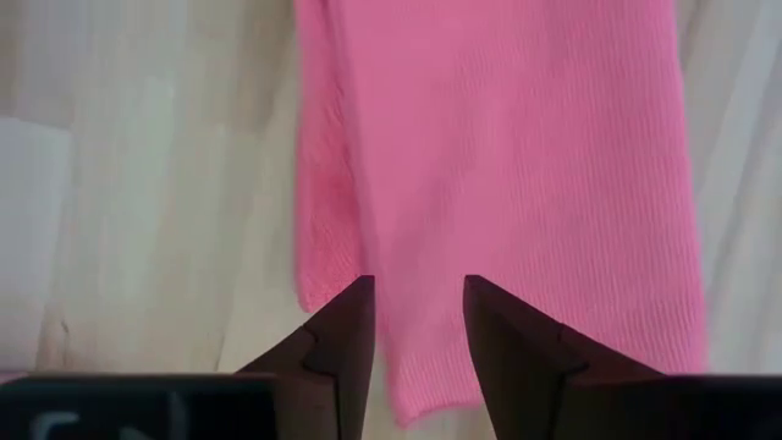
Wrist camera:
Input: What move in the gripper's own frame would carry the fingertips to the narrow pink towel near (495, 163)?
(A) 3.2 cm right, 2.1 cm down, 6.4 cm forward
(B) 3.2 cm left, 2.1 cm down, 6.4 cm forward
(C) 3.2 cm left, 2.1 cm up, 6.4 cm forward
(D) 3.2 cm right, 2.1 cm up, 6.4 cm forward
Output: D
